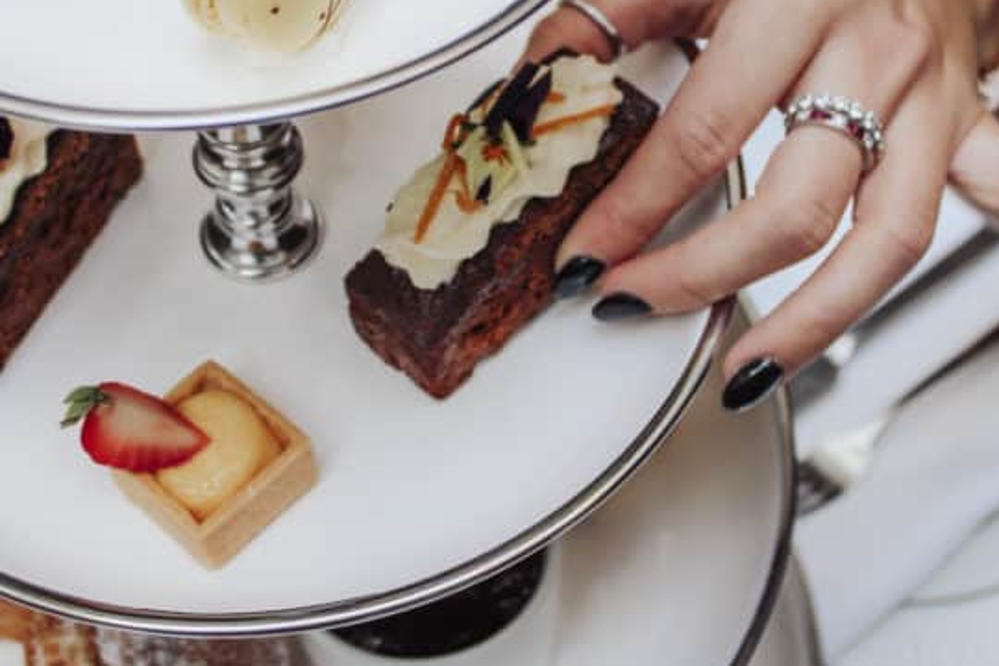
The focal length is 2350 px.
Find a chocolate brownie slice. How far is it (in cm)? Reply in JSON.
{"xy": [491, 272], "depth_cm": 48.2}
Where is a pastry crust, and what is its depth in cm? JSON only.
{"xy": [245, 502], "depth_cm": 45.0}
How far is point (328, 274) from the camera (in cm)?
50.2
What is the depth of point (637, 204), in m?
0.503
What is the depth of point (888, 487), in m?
0.621
